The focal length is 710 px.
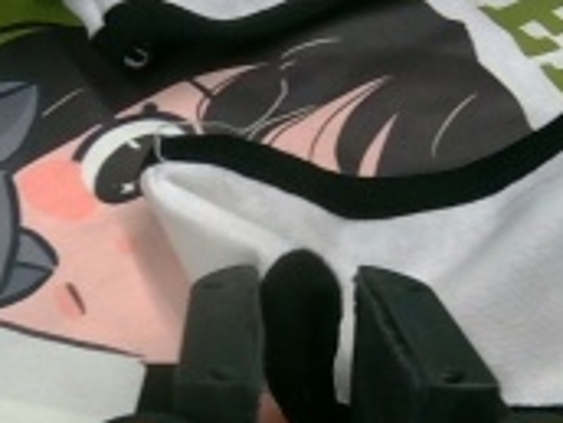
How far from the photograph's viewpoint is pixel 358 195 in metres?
0.116

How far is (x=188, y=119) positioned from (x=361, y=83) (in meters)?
0.038

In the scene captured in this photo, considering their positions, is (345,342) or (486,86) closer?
(345,342)

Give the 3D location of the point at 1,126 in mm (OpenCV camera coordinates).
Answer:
(-57, -17, 143)

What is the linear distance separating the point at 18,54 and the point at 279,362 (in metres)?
0.100

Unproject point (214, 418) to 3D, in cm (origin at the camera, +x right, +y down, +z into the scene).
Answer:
(-0.7, 2.0, 6.9)

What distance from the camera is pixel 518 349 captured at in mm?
100

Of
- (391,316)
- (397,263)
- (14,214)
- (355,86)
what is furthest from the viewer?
(355,86)

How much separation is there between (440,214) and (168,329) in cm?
4.8

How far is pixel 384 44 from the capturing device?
0.530 ft

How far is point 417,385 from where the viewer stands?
0.071m

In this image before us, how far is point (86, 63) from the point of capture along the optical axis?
0.154 metres

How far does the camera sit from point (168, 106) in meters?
0.147

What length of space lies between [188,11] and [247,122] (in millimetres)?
27

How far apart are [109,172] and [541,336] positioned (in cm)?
8.3

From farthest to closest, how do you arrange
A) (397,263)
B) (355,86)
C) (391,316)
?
(355,86), (397,263), (391,316)

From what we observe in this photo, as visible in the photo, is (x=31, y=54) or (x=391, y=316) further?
(x=31, y=54)

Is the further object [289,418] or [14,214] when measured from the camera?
[14,214]

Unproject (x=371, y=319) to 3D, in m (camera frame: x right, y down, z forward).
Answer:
(0.011, 0.013, 0.086)

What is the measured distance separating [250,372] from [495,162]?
0.076 metres

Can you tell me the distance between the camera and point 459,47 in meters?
0.162

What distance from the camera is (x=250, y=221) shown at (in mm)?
109

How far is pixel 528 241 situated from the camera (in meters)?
0.106
